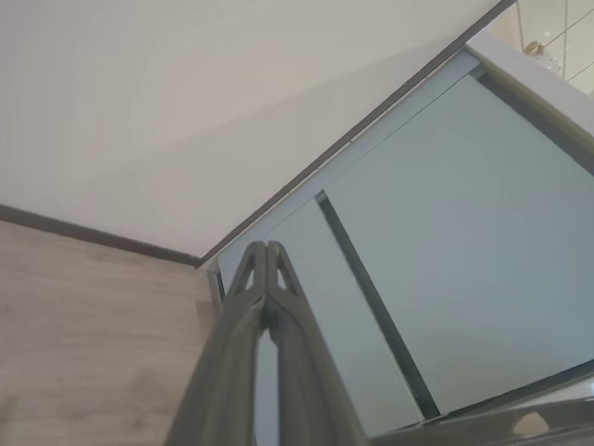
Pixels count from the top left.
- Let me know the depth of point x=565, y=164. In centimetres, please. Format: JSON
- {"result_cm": 45.7}
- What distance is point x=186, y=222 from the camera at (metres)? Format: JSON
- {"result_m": 0.838}
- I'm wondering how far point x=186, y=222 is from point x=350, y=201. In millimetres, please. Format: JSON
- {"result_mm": 458}
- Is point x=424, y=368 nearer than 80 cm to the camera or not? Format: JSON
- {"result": true}
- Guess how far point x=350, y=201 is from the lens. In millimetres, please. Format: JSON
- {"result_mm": 684}
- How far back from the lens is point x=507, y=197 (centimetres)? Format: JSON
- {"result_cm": 49.6}
